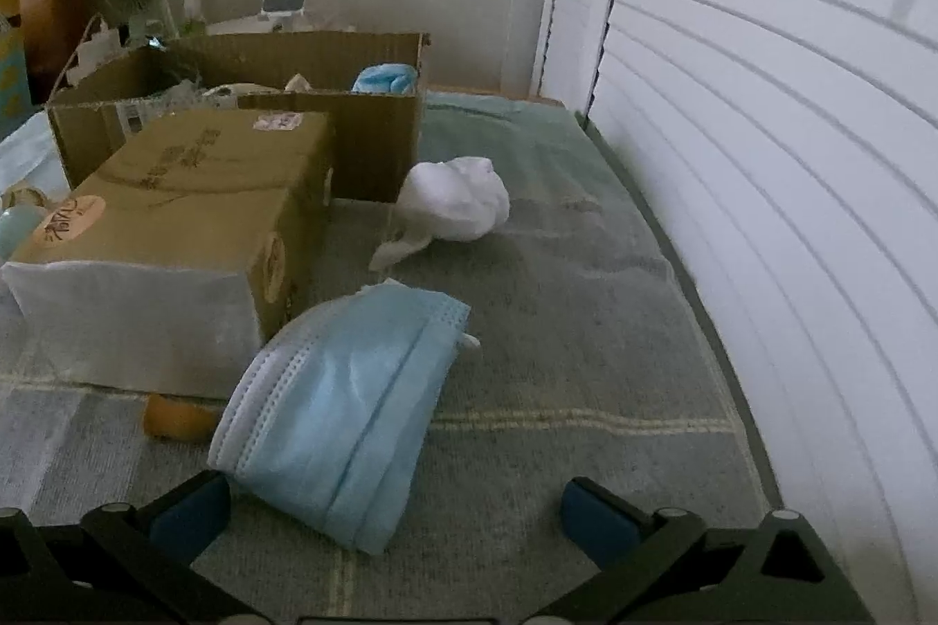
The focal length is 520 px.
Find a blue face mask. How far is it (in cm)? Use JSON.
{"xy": [325, 423], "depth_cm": 13.8}
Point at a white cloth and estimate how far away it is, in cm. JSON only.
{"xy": [455, 198], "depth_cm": 20.5}
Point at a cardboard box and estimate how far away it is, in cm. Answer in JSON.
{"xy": [97, 114], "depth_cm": 23.0}
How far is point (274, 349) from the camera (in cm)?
14.4
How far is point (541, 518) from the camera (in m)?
0.151
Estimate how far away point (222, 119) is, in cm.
20.7
